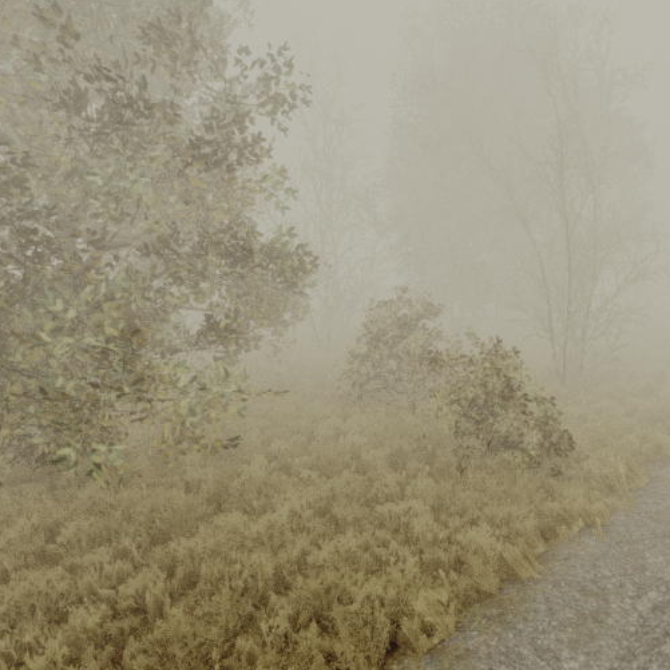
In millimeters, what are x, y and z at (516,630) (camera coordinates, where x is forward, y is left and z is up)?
(3639, -1693, -2753)

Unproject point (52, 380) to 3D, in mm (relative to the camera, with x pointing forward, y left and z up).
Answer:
(6761, 4231, -730)

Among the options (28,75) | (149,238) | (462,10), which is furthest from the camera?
(462,10)

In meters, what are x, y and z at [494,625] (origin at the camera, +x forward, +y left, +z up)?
(3.80, -1.54, -2.81)

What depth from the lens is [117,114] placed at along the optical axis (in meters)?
5.87

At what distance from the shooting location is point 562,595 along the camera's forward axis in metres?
3.99

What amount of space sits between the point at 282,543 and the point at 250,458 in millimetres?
2650

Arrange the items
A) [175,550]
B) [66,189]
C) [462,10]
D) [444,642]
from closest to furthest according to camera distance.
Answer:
1. [444,642]
2. [175,550]
3. [66,189]
4. [462,10]

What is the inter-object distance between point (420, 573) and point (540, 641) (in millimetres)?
1924

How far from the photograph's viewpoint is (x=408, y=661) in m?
3.80

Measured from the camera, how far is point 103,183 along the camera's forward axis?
700 centimetres

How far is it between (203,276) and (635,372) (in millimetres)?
13789

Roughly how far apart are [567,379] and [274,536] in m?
11.4

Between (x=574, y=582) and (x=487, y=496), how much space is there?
6.17 feet

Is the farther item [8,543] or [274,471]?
[274,471]

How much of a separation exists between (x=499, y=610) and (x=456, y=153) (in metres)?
18.6

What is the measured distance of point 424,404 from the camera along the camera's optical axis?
1033 cm

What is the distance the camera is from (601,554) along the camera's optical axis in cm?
457

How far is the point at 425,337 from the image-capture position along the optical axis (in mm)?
10237

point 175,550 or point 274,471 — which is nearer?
point 175,550

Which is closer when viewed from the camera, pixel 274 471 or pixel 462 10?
pixel 274 471

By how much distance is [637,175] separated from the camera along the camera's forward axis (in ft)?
70.2

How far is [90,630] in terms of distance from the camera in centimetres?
437
